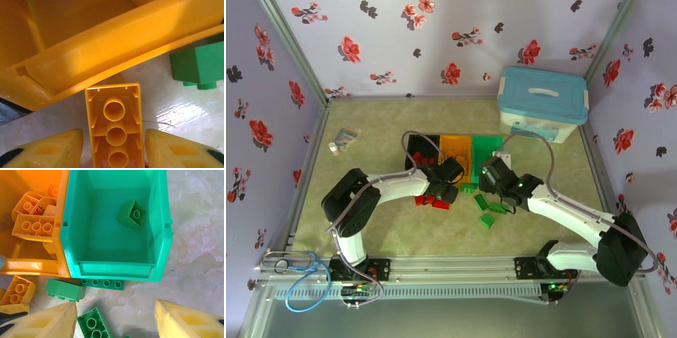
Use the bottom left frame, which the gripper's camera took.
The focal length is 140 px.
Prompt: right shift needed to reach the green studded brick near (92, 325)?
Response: No

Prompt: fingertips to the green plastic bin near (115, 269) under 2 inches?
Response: No

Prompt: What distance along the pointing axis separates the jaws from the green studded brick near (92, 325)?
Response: It's 2.2 inches.

